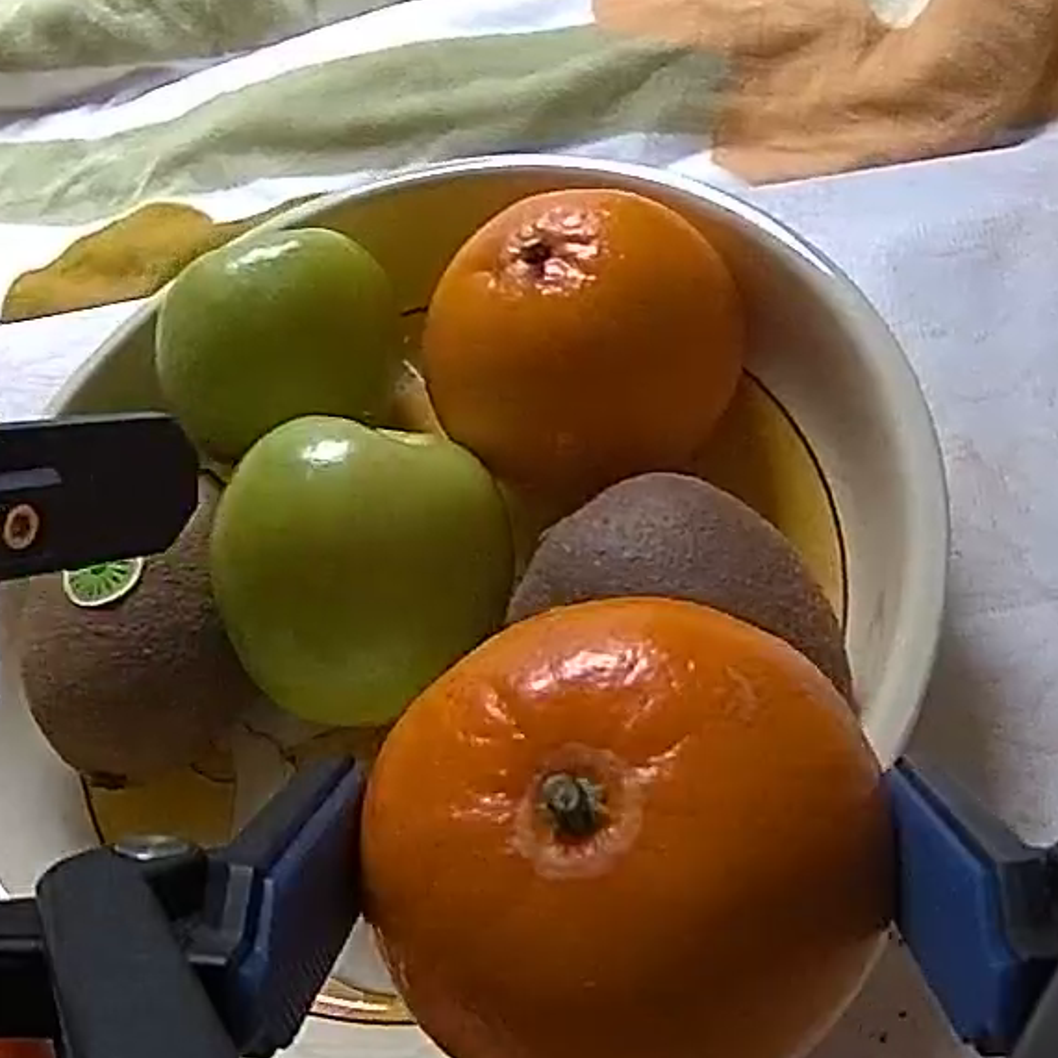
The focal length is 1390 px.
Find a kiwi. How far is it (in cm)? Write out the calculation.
Pixel: (662, 532)
Opposite edges: (543, 534), (825, 598)
Apparent size = √((825 − 543)² + (598 − 534)²) = 289 px
True size ≈ 4.7 cm
Depth = focal length × true size ÷ apparent size = 1390 × 4.7 ÷ 289 = 22.6 cm
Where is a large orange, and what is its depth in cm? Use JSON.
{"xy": [619, 834], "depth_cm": 11.5}
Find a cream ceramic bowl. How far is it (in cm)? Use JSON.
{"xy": [827, 441], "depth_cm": 26.4}
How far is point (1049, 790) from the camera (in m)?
0.230
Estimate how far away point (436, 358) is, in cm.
26.3
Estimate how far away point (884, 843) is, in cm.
12.2
